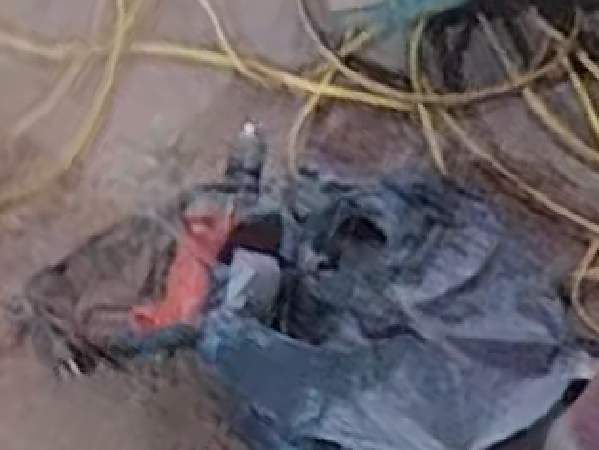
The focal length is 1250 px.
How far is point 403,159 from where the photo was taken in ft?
5.03

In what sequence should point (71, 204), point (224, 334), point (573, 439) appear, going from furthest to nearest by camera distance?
point (71, 204) → point (573, 439) → point (224, 334)

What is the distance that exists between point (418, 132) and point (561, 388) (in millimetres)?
389

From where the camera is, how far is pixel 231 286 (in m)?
1.30

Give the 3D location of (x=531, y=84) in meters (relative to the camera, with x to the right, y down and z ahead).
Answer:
(0.298, -0.180, 1.616)

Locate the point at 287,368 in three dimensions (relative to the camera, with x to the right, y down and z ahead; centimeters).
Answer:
(-1.3, 14.6, 126.6)

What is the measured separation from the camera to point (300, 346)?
1.29m

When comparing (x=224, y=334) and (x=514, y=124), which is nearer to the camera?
(x=224, y=334)

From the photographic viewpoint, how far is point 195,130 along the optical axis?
5.370 ft

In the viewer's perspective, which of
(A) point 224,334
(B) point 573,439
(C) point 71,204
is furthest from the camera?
(C) point 71,204

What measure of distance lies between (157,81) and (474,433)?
640 millimetres

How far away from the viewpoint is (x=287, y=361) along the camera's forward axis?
126.8cm

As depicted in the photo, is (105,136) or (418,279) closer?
(418,279)

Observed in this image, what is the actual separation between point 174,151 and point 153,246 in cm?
17.3

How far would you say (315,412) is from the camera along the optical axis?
1295 mm

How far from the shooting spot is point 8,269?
60.09 inches

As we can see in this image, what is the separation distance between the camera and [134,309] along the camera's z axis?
146.4cm

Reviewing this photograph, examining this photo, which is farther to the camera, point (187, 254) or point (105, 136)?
point (105, 136)

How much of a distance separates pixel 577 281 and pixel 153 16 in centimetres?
64.3

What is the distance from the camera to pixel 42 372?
1461mm

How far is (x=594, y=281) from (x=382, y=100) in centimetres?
35.4

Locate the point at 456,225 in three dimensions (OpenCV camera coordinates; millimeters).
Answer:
(184, 1, 1462)

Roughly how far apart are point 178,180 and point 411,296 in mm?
346
